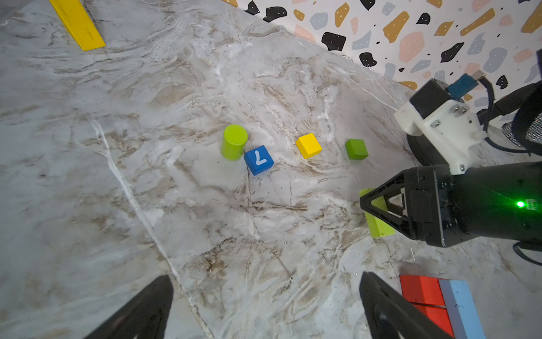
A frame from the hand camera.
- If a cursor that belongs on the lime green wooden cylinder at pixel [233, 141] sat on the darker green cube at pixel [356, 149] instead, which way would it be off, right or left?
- right
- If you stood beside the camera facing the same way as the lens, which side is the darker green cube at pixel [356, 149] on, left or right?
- right
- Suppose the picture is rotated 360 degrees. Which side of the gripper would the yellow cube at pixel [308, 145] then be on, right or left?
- right
